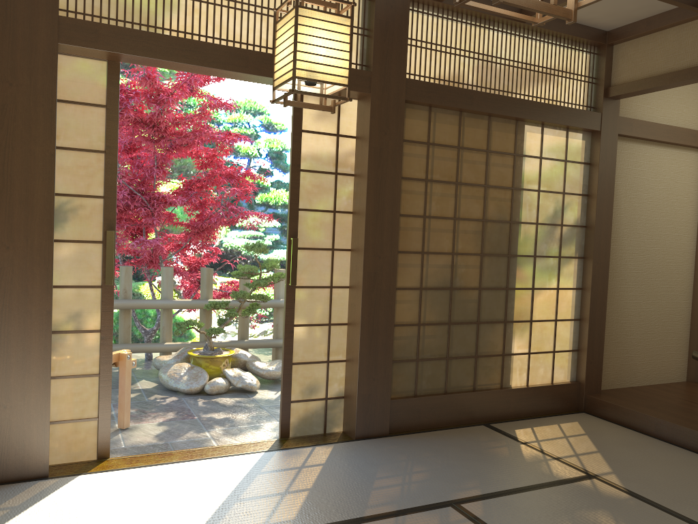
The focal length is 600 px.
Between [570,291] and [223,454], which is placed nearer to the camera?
[223,454]

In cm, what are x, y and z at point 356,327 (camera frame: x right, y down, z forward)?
(5, 43, 394)

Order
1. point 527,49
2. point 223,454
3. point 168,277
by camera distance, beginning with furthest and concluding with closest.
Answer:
point 168,277
point 527,49
point 223,454

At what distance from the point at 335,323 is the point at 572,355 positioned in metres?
2.10

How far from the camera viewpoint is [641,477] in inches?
138

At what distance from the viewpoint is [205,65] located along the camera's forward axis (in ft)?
11.1

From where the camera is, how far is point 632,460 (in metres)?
3.76

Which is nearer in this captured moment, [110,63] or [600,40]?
[110,63]

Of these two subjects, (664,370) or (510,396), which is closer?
(510,396)

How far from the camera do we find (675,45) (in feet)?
14.0

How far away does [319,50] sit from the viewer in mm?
2121

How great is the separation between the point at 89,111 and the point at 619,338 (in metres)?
4.34

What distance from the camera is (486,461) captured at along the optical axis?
11.9ft

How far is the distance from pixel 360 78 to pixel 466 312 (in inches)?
70.9

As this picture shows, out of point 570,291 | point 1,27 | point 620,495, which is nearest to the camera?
point 1,27

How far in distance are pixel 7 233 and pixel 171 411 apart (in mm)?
2158

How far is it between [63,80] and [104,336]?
4.61 ft

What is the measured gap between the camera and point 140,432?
13.8 feet

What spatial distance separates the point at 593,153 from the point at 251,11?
2864 mm

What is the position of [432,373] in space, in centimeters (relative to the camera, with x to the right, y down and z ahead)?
(59, 79, 428)

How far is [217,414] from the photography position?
467 centimetres

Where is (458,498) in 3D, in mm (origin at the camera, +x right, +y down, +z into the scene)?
(562, 1213, 3105)

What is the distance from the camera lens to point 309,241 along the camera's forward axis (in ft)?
12.9
